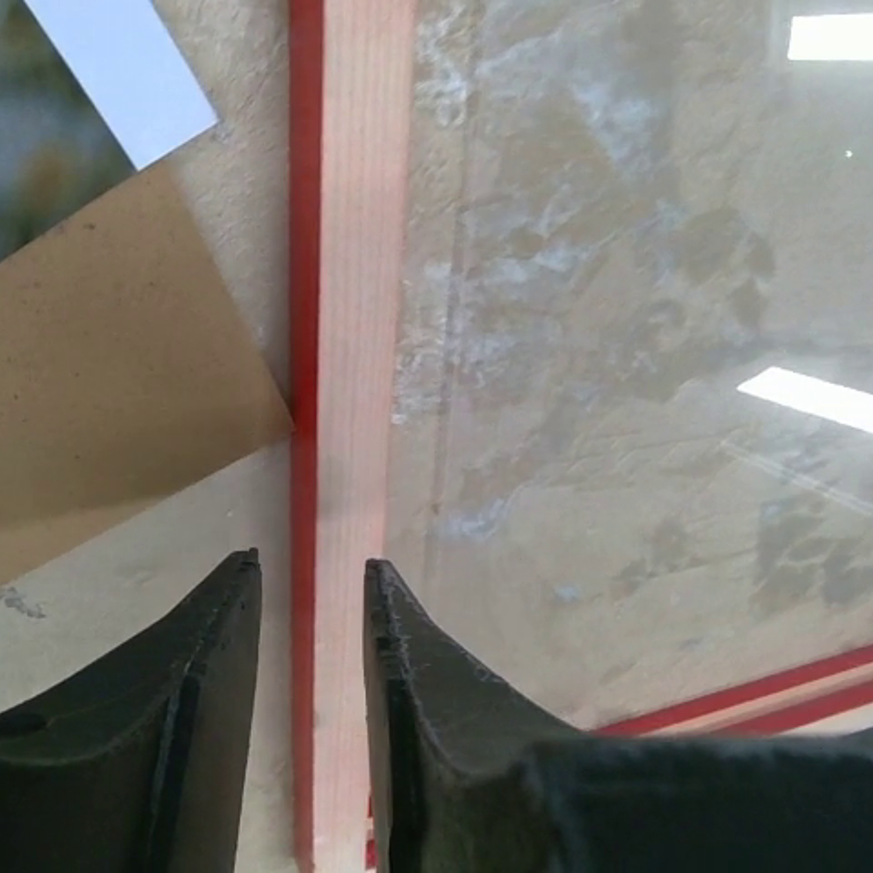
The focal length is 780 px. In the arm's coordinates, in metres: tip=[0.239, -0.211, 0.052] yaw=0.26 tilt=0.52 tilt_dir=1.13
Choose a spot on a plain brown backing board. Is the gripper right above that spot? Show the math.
Plain brown backing board: at (71, 390)
Where the gripper would land: (263, 484)
Error right in the image ≈ -0.039 m
Error up in the image ≈ 0.030 m
Image right, in the arm's axes = (cos(yaw), sin(yaw)) = (cos(0.26), sin(0.26)) = (0.966, 0.257)
Image up, in the arm's axes = (-sin(yaw), cos(yaw)) = (-0.257, 0.966)
Move = error right * image right + error up * image up = -0.039 * (0.966, 0.257) + 0.030 * (-0.257, 0.966) = (-0.045, 0.019) m
Goal = tip + move = (0.239, -0.211) + (-0.045, 0.019) = (0.194, -0.192) m
Distance to move = sqrt((-0.045)^2 + 0.019^2) = 0.049 m
Lined up (within 0.02 m)? 0.049 >= 0.02, so no
